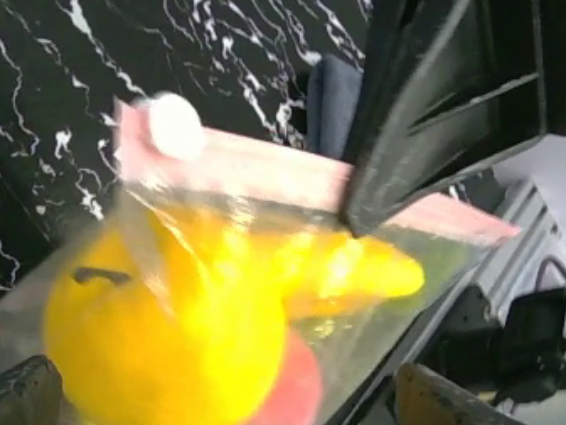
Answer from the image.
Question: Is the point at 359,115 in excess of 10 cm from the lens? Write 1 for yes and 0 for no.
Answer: 1

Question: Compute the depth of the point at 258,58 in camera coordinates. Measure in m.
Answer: 0.607 m

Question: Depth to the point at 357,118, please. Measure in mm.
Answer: 219 mm

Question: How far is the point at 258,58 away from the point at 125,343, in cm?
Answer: 45.7 cm

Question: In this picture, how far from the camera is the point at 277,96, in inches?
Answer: 23.9 in

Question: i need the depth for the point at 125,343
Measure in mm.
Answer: 185 mm

